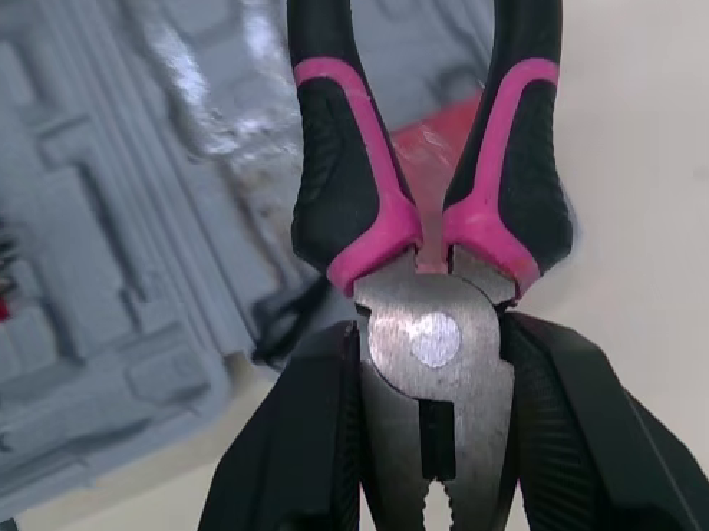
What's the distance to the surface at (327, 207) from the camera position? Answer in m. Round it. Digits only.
0.09
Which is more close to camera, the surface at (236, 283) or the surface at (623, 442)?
surface at (623, 442)
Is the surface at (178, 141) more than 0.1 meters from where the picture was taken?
yes
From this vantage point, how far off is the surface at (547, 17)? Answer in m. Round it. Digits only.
0.10
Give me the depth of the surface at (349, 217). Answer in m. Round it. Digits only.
0.09
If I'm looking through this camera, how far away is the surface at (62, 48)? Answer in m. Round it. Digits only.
0.21
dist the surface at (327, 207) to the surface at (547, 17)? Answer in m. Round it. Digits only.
0.05
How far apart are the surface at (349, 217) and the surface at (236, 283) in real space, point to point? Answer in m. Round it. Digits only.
0.12
